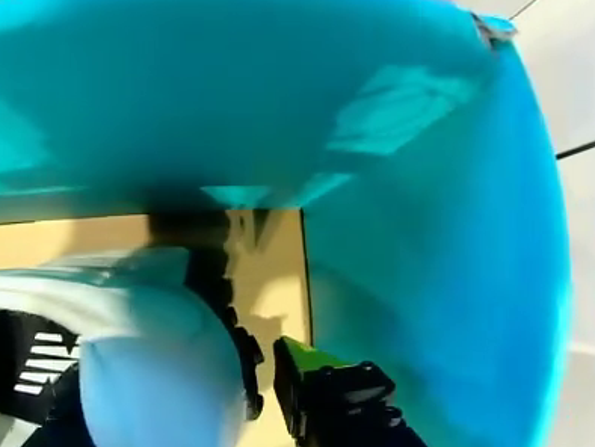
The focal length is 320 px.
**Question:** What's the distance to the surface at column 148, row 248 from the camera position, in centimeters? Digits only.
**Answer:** 13.9

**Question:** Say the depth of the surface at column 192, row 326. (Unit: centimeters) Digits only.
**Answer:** 7.8

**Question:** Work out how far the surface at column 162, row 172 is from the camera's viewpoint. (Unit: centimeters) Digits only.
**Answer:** 9.3

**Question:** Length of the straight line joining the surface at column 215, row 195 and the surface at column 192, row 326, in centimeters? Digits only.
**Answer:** 6.3

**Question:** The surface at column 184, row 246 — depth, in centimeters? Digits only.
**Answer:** 15.2

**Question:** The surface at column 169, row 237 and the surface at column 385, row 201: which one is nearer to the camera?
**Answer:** surface at column 385, row 201

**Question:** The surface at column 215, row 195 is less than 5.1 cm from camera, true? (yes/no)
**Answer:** no

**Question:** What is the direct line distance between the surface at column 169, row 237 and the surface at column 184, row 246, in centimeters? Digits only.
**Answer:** 0.9

